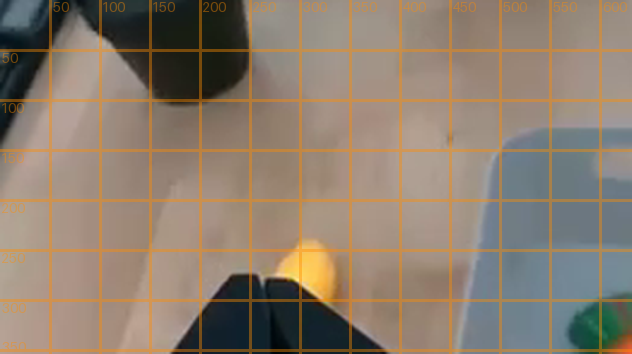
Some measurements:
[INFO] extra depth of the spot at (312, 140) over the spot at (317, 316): 40.5 cm
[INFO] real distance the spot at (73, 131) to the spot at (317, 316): 50.4 cm
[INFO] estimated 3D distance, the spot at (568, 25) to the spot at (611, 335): 23.4 cm
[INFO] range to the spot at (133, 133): 54.3 cm
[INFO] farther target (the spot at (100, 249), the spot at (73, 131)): the spot at (73, 131)
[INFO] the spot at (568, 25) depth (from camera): 51.4 cm
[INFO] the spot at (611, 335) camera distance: 34.6 cm
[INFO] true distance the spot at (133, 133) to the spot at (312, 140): 13.4 cm
